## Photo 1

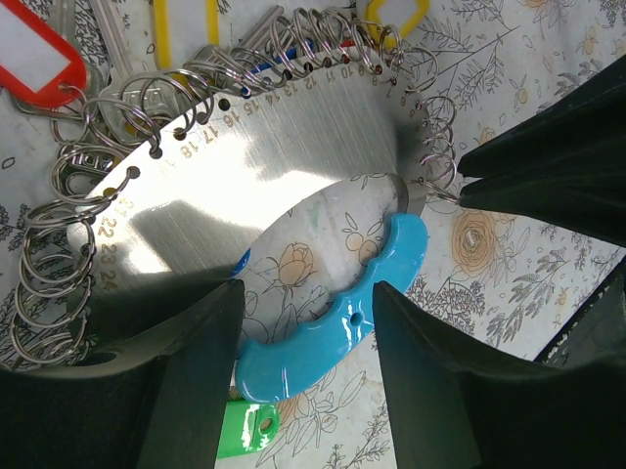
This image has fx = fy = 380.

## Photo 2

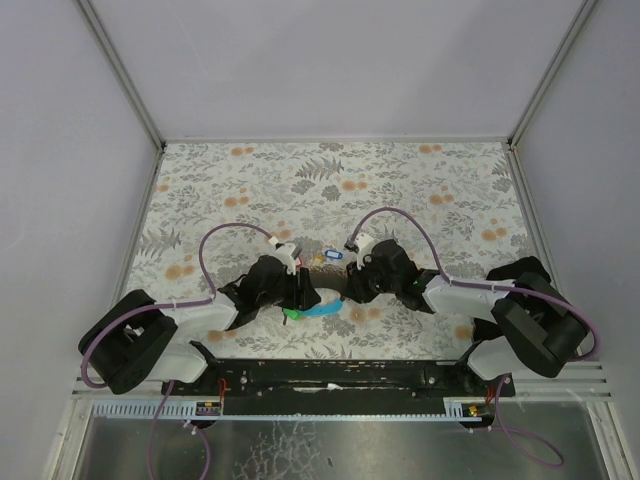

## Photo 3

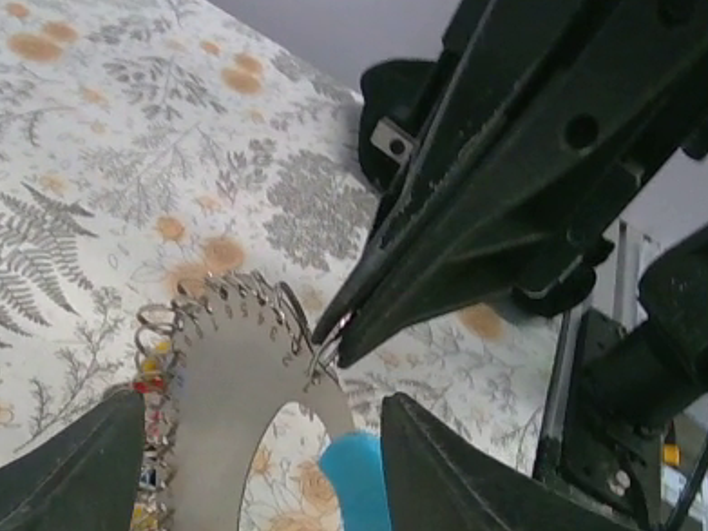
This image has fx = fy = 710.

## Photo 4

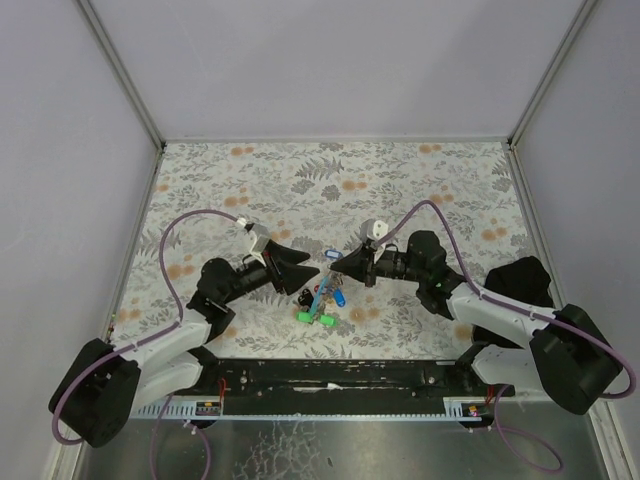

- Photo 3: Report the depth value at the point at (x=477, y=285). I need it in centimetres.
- It's 21.7 cm away.
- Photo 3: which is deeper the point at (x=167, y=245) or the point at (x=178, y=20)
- The point at (x=178, y=20), by depth.
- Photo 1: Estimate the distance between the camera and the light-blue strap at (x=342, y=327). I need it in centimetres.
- It's about 16.8 cm away.
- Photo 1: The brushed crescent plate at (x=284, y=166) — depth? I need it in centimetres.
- Estimated at 14.5 cm.
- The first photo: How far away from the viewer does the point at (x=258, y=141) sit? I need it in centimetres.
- The camera is 13.8 cm from the point at (x=258, y=141).
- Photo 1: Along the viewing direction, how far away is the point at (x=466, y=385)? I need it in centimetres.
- About 6.0 cm.
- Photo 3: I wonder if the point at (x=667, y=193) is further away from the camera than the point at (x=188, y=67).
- yes
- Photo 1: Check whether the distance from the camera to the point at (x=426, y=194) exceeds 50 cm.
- no
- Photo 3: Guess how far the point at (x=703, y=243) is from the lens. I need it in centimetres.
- Looks like 45.4 cm.
